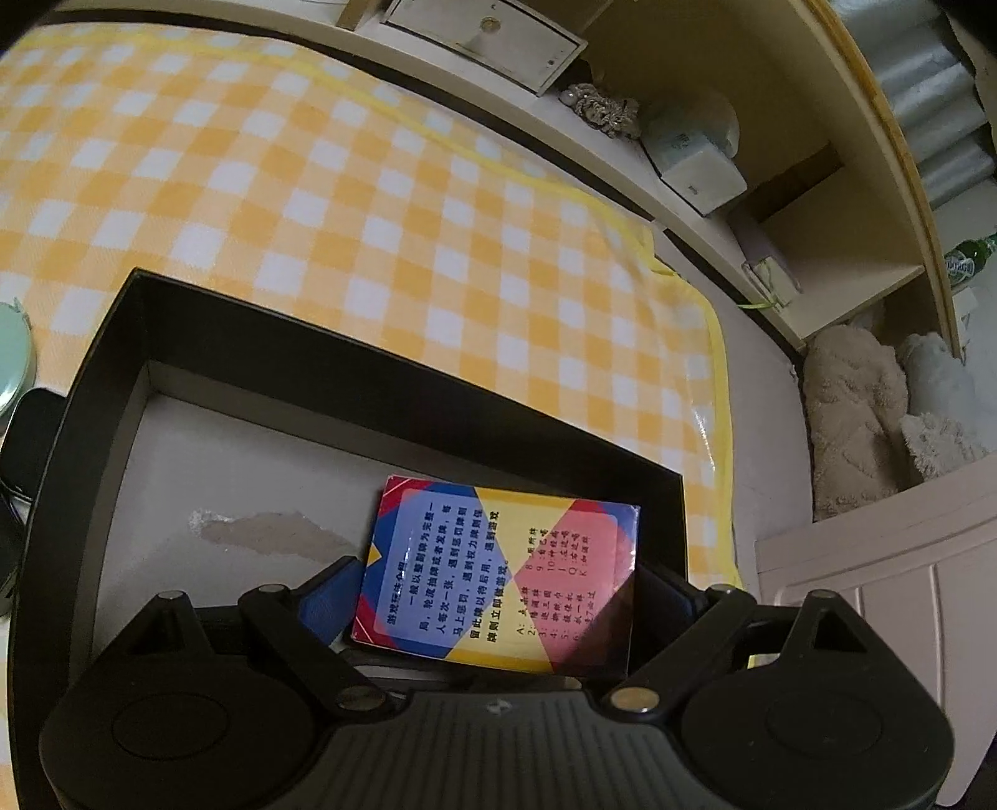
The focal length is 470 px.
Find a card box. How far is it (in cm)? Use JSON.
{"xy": [499, 580], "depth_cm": 13.7}
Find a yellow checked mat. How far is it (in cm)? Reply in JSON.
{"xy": [312, 187], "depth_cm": 17.9}
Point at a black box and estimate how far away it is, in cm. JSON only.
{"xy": [399, 368], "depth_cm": 12.0}
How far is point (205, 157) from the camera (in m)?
0.147
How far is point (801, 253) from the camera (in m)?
0.575
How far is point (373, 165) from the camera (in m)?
0.203
